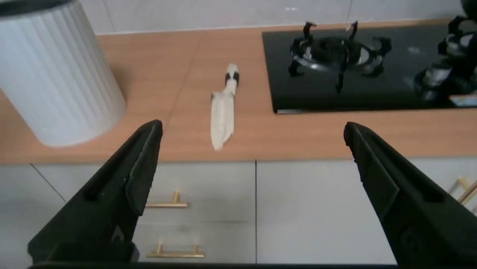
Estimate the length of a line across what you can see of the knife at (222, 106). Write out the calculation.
Real span ≈ 4.1 cm
Opposite edges: (210, 105), (234, 108)
Span in the image = √((234 - 210)² + (108 - 105)²) = 24 px
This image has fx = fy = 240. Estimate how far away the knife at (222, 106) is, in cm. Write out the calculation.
Distance from the camera = focal length · real span / span in the image = 240 · 4.1 / 24 = 41.0 cm
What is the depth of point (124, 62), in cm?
57.3
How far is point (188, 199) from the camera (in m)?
0.50
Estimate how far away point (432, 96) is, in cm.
44.2
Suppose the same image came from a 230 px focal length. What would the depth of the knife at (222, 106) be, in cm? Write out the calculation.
Distance from the camera = focal length · real span / span in the image = 230 · 4.1 / 24 = 39.3 cm
